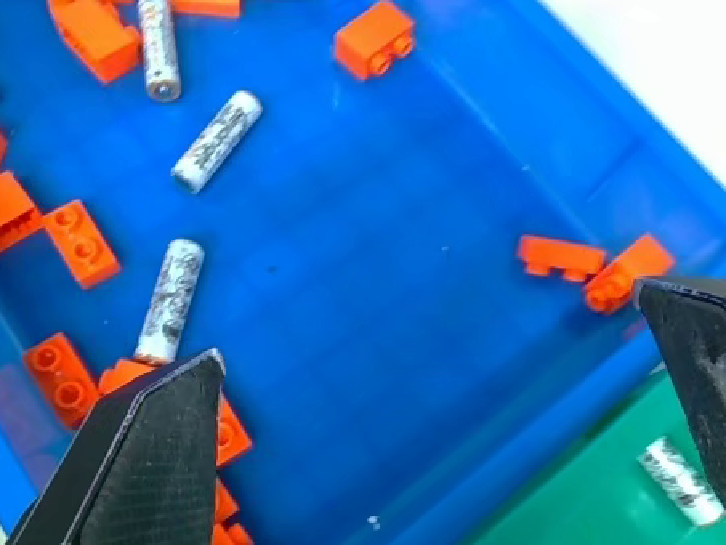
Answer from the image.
How far off is the surface at column 596, row 217 from the surface at column 346, row 377 in centimeters? A rough figure will do.
12 centimeters.

In this picture, how far from the camera is the surface at column 346, row 377 in centimeters? A rough figure will do.
23 centimeters.

I want to know how far the surface at column 648, row 230 is from the surface at column 447, row 154. I need it in centimeters. A rough figure will do.
9 centimeters.

